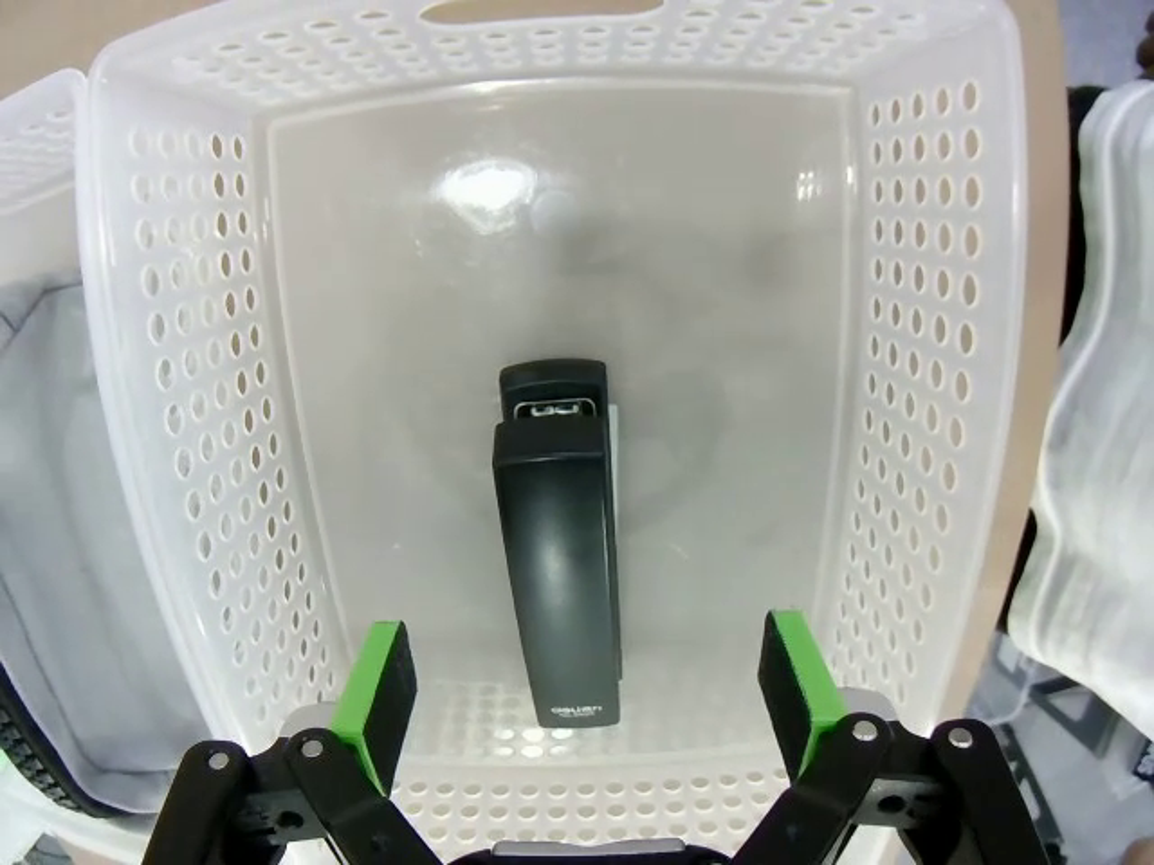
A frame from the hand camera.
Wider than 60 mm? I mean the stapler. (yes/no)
no

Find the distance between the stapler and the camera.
169 mm

